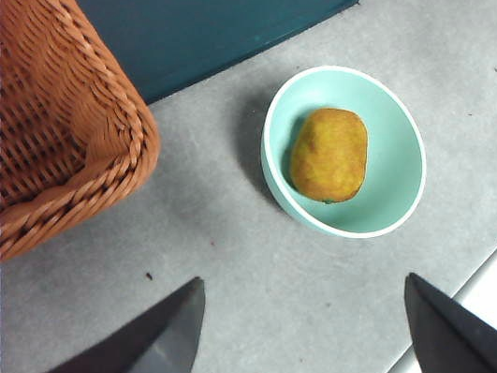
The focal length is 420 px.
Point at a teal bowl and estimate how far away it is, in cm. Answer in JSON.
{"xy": [399, 180], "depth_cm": 31.3}
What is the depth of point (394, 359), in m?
0.313
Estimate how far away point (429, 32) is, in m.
0.425
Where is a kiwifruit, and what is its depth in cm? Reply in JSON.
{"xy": [328, 156], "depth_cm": 28.6}
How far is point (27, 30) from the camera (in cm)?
24.3
